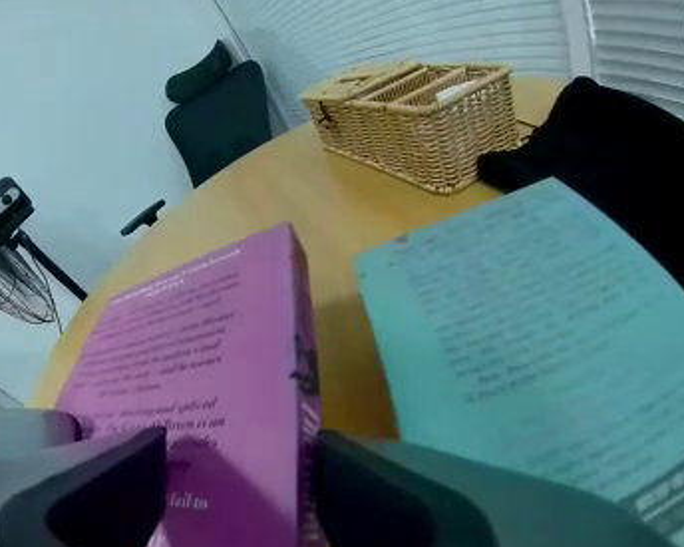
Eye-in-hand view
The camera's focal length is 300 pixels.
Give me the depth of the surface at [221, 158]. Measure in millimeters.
Approx. 1108 millimeters
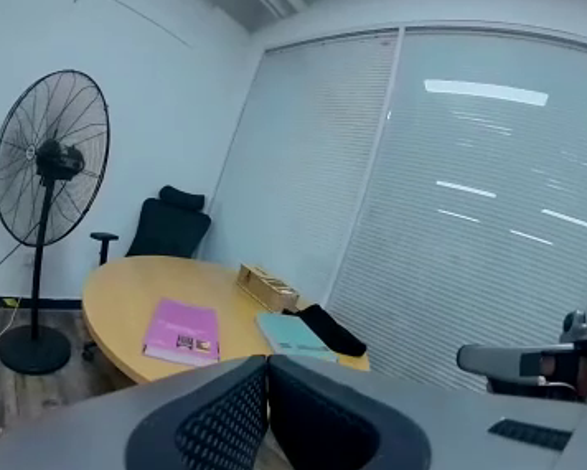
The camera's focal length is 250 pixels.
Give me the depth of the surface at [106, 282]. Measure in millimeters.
Approx. 605 millimeters
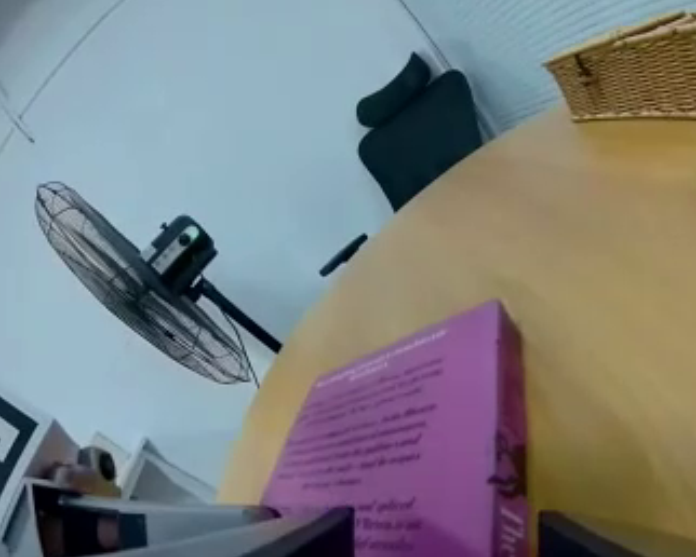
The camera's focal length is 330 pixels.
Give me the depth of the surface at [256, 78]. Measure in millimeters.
Approx. 1248 millimeters
